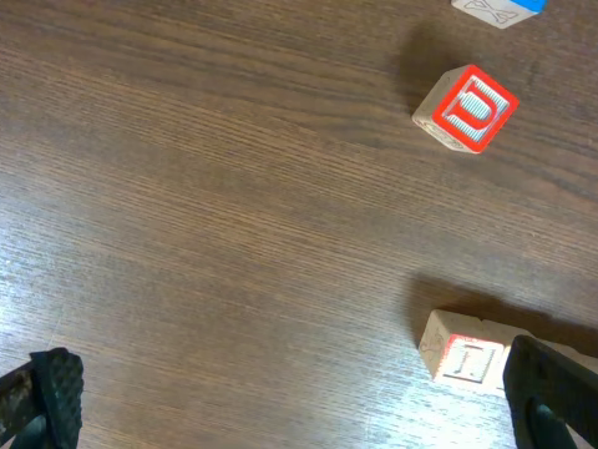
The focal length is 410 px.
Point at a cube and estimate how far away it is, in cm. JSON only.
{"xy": [467, 107], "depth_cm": 18.5}
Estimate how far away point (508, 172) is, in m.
0.221
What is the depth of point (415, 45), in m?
0.207
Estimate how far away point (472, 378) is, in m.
0.217
